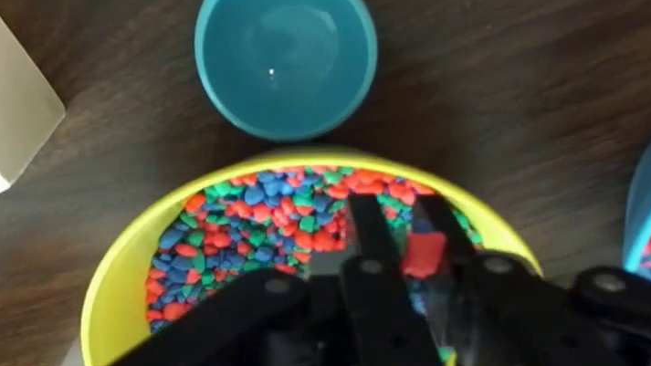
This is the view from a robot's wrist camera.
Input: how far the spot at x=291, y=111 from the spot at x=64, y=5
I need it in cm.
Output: 9.7 centimetres
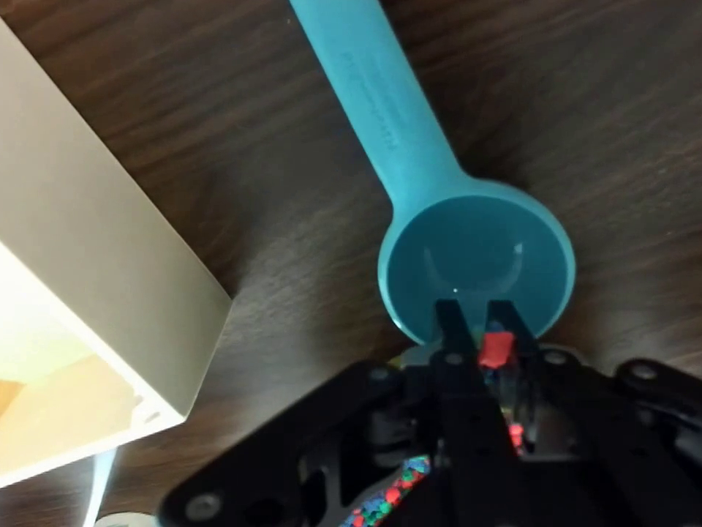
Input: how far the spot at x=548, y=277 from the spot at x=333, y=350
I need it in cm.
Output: 10.3 centimetres
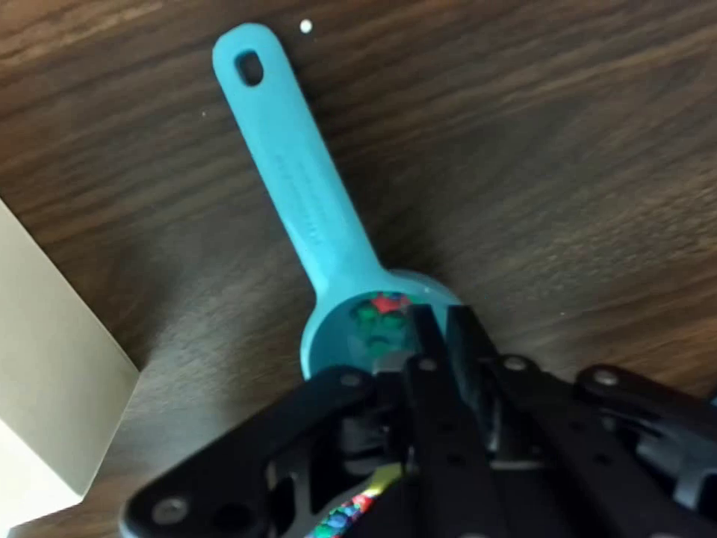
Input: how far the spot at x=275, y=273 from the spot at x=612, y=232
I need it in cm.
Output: 12.3 centimetres
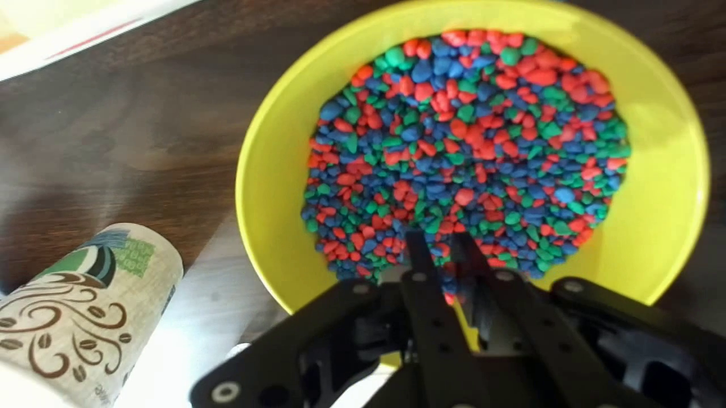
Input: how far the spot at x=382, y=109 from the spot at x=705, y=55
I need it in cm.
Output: 13.7 centimetres
